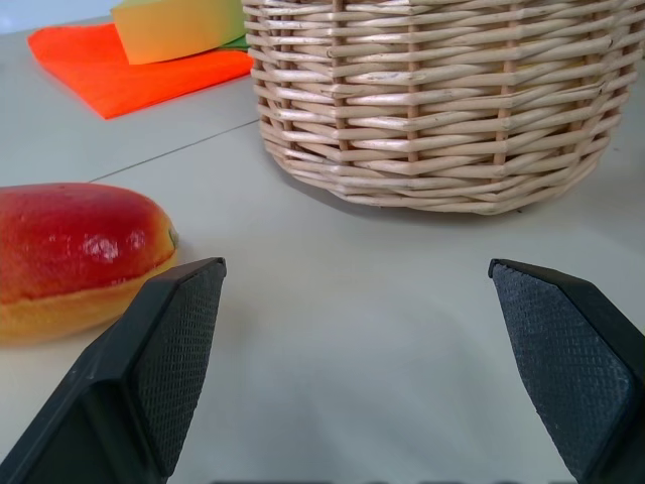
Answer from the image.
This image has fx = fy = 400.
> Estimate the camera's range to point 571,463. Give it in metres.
0.069 m
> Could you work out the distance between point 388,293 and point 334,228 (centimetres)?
4.8 cm
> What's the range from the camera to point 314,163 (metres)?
0.190 m
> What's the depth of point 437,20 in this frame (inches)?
5.4 in
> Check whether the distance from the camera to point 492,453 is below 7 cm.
No
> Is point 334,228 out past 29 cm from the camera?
No
